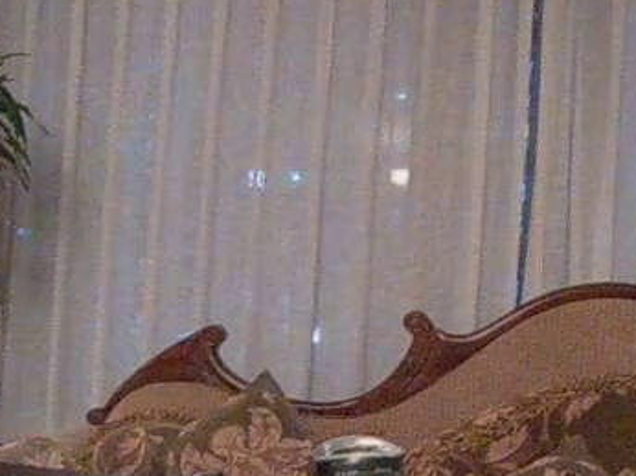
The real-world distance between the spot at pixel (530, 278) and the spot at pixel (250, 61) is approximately 1.28 meters.
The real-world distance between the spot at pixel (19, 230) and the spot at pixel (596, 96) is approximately 2.19 meters.
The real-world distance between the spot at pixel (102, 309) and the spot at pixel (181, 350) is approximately 0.83 meters.
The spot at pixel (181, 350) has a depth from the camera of 2.03 meters.
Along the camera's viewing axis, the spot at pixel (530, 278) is 2.47 meters out.
